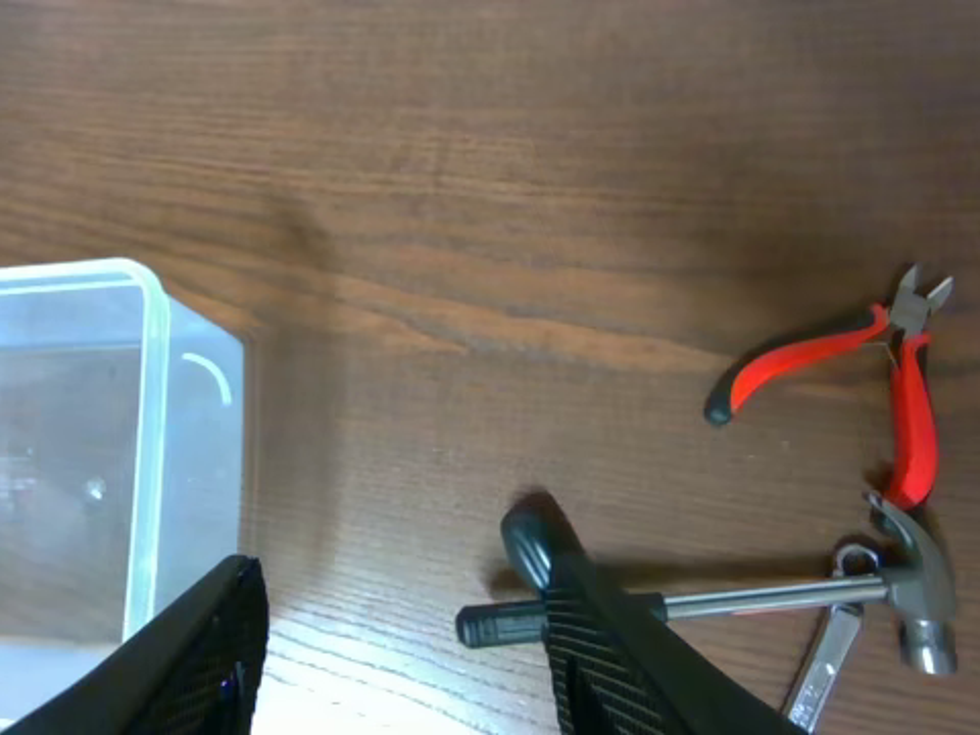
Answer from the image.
**what's the in-plane offset to the wrench @ column 842, row 619 from the tool tip's line
(in centimetres) Positive means right and down.**
(17.2, 12.3)

**The pliers @ column 897, row 323, left of the hand or right of it?**
right

**Which way must you shift to be aligned with the hammer @ column 911, row 584: left or right?**
right

